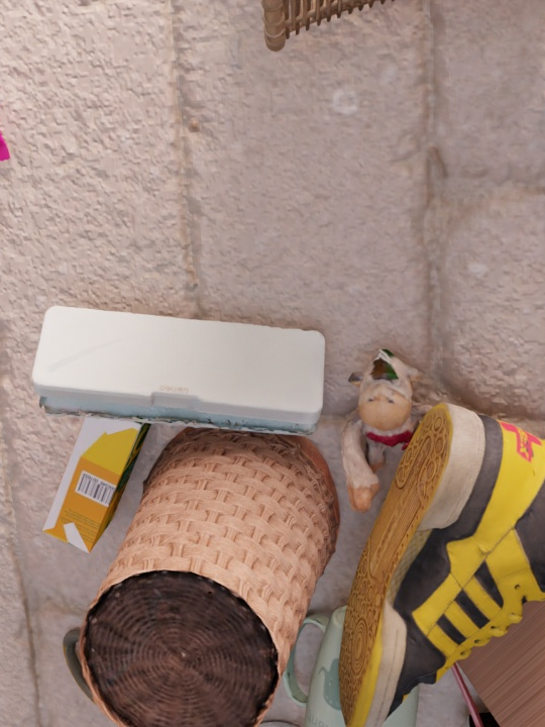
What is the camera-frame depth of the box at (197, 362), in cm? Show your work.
Edges: (34, 356), (324, 386)
Physical size across the view: about 20.2 cm
Apparent size = sqrt((324 - 34)^2 + (386 - 356)^2) = 292 px
Focal length: about 930 px
Distance = focal length * physical size / apparent size = 930 * 20.2 / 292 = 64.3 cm
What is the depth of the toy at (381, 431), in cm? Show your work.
Edges: (420, 373), (348, 499)
Physical size across the view: about 9.9 cm
Apparent size = sqrt((420 - 348)^2 + (499 - 373)^2) = 145 px
Distance = focal length * physical size / apparent size = 930 * 9.9 / 145 = 63.5 cm
